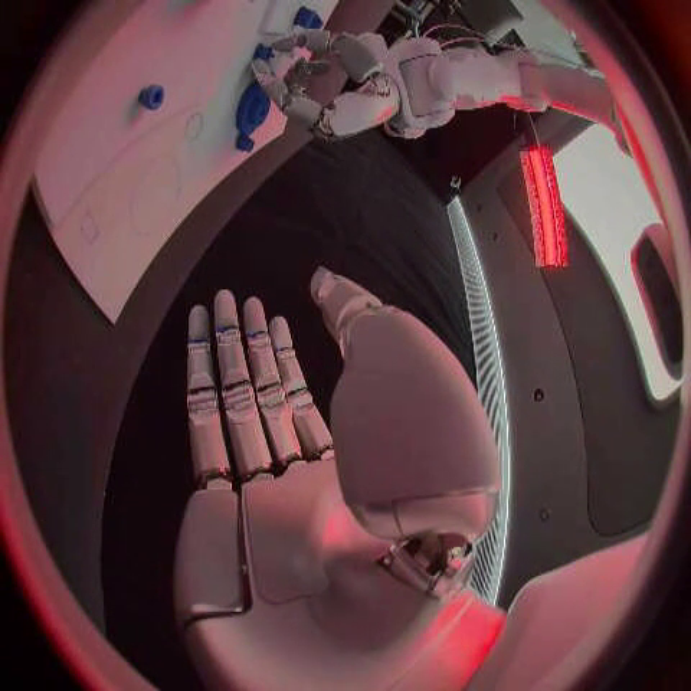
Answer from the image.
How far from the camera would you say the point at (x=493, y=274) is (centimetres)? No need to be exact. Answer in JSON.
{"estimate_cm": 170}
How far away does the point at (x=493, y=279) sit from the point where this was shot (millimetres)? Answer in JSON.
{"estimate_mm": 1691}
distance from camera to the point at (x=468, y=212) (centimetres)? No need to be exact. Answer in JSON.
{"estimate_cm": 219}
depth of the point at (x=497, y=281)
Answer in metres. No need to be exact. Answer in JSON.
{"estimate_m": 1.63}
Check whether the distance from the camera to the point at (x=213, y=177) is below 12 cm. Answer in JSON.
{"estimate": false}
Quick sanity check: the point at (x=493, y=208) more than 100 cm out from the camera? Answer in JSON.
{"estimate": true}
